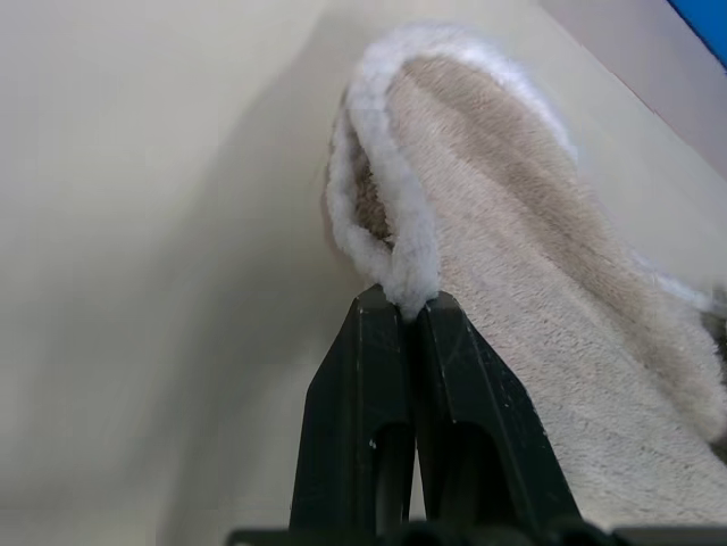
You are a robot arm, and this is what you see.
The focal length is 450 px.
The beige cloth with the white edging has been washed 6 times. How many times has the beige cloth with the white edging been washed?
It has been washed 6 times.
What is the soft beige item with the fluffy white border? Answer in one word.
Towel
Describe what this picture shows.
A black gripper is pinching the white edge of a beige, fluffy towel that lies on a pale surface.
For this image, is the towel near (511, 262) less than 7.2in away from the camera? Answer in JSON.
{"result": true}
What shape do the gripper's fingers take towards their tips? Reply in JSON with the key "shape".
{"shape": "tapered"}
